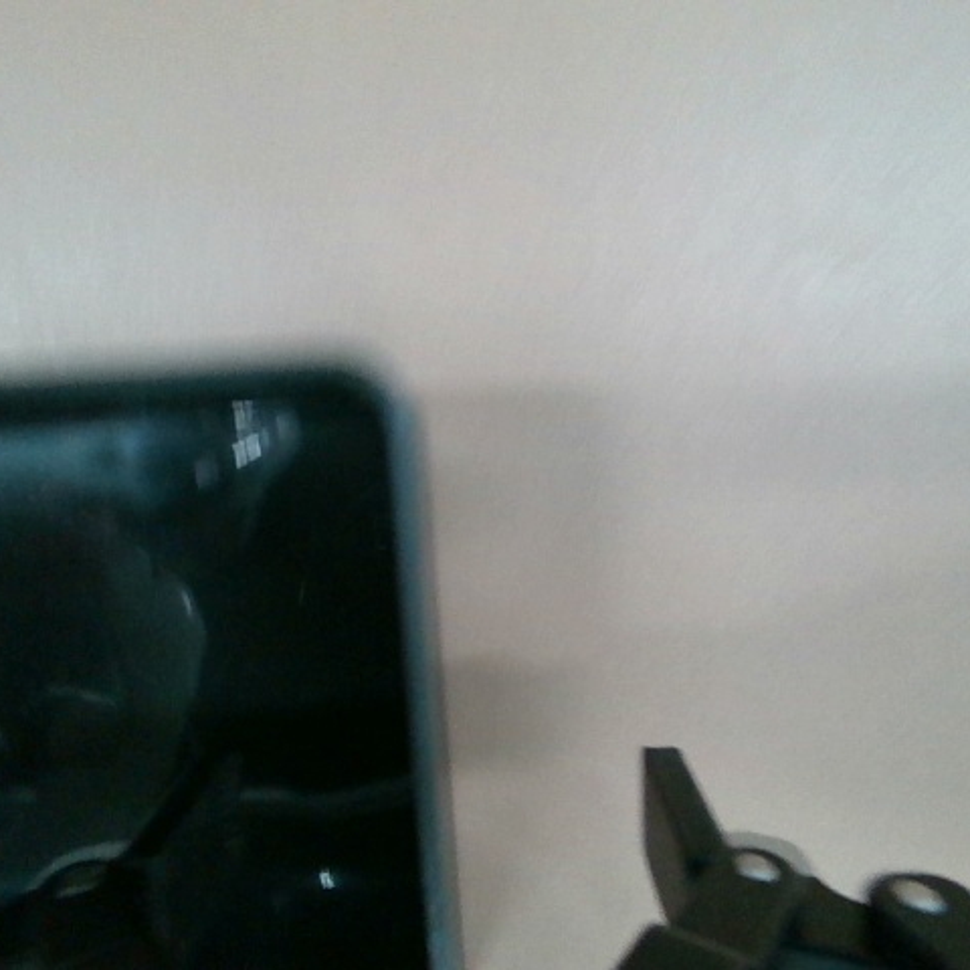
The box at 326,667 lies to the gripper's left.
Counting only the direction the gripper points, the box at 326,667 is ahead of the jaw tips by 0.074 m.
